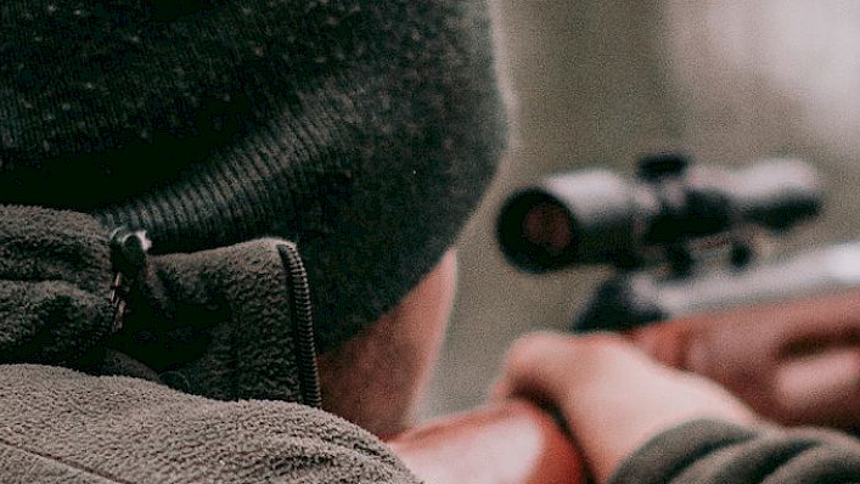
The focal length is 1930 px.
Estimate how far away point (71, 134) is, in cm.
55.8
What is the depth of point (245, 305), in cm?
53.3
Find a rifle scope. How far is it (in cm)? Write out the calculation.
Location: (647, 209)
Endpoints: (496, 231), (815, 185)
Apparent size = sqrt((815 - 496)^2 + (231 - 185)^2) = 322 px
Actual size: about 15.8 cm
Distance from the camera = focal length * actual size / apparent size = 1930 * 15.8 / 322 = 94.7 cm
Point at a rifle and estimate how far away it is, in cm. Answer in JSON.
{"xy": [740, 292], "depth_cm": 100.7}
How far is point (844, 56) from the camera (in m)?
1.42
